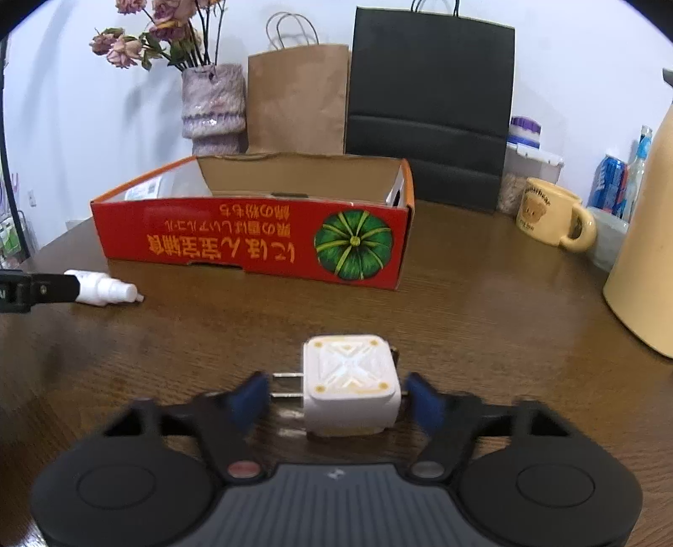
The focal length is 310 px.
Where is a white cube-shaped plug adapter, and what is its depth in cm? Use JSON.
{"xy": [351, 382], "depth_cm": 12.0}
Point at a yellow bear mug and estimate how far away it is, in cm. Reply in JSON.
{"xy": [550, 211], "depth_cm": 34.9}
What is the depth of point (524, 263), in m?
0.312
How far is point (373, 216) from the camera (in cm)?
21.4
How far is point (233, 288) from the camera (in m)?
0.247
